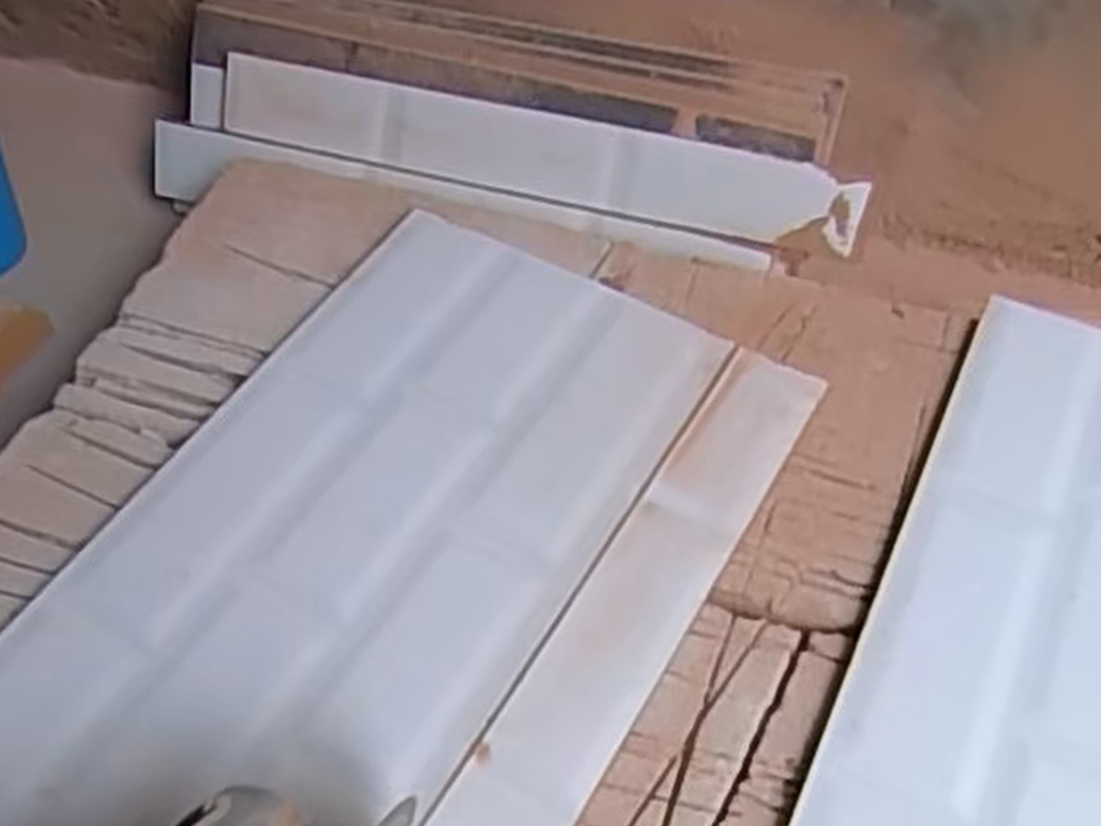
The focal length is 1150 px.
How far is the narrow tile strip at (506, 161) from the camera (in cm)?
67.5
